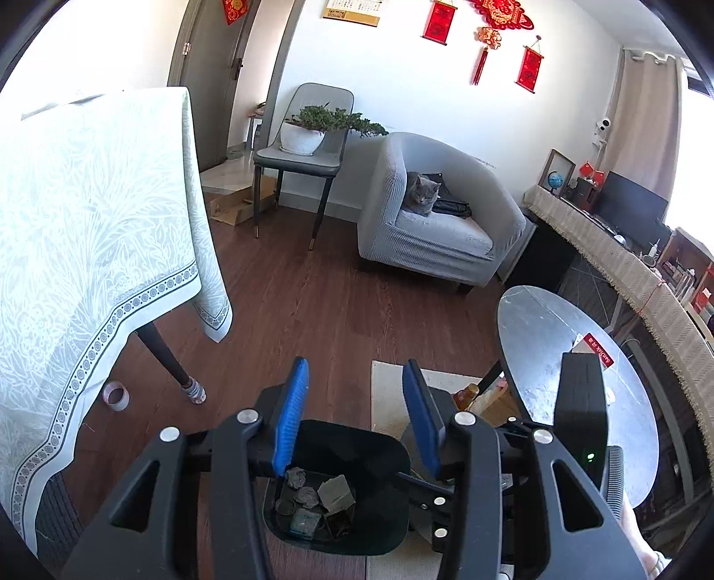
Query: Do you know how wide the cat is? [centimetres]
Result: 13.0 cm
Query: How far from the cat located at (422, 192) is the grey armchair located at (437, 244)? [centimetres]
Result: 24.0 cm
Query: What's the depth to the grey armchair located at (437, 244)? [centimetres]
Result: 111.6 cm
